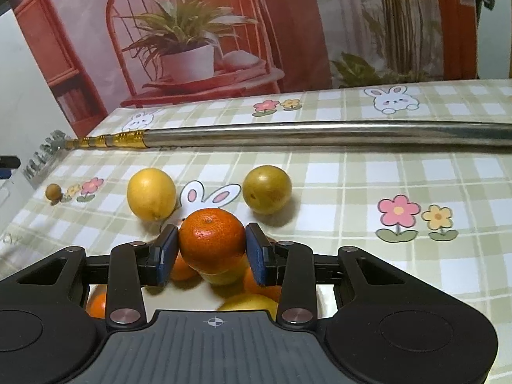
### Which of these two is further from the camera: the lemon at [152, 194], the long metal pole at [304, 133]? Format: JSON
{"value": "long metal pole"}

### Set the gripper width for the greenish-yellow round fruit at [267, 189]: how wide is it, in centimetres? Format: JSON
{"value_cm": 4.9}

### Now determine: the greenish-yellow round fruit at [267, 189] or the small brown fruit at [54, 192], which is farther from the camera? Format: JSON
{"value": "small brown fruit"}

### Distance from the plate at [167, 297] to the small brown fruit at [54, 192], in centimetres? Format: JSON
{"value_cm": 31.3}

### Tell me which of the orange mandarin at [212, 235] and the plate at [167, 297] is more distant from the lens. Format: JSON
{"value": "plate"}

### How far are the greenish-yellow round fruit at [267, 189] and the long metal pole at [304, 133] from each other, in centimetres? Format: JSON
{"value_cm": 11.4}

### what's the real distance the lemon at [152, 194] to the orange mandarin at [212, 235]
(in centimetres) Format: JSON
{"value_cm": 16.5}

